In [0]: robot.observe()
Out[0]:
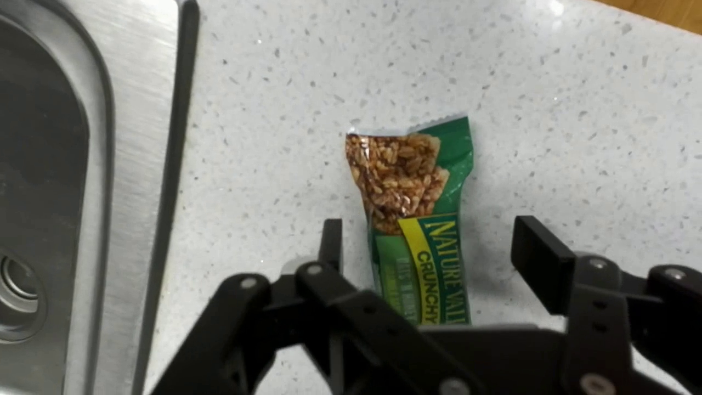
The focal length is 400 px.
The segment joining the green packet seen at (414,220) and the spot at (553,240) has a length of 5.1 centimetres.
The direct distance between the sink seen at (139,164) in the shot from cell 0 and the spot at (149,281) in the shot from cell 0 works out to 6.3 centimetres.
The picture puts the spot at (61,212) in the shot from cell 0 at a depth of 36.0 centimetres.
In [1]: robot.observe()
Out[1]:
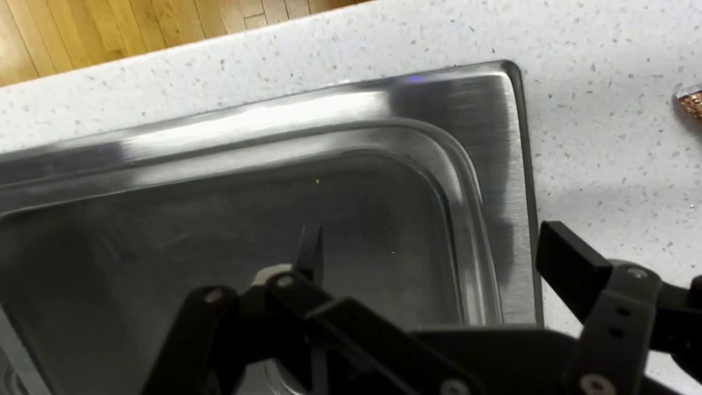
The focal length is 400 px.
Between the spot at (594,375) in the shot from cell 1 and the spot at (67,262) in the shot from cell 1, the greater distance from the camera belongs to the spot at (67,262) in the shot from cell 1.
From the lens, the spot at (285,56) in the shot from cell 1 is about 22.7 centimetres away.
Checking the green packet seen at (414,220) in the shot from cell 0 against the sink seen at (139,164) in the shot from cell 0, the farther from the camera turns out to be the sink.
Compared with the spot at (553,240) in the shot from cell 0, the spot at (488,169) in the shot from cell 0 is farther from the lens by 3.7 centimetres.
